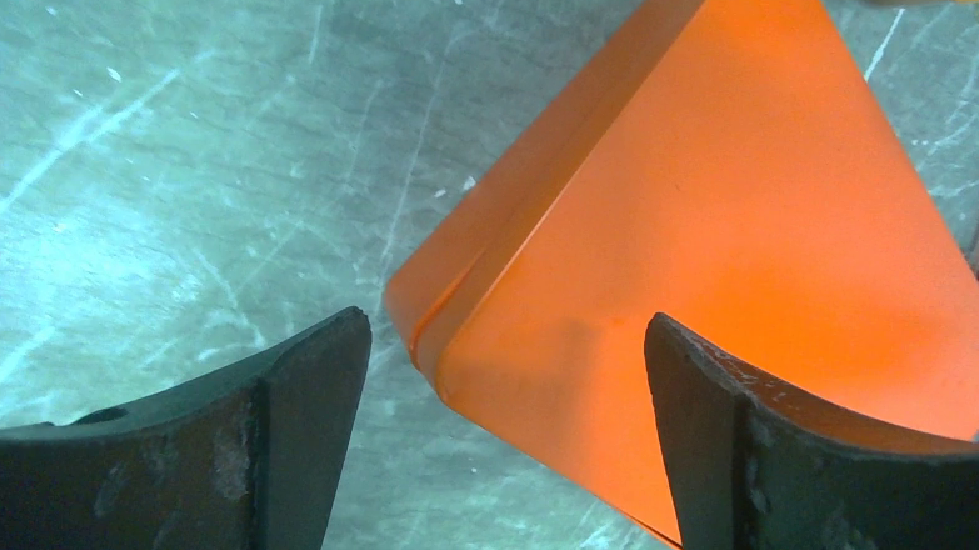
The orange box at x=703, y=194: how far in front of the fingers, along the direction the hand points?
2.3 inches
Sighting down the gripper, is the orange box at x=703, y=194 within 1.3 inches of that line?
no
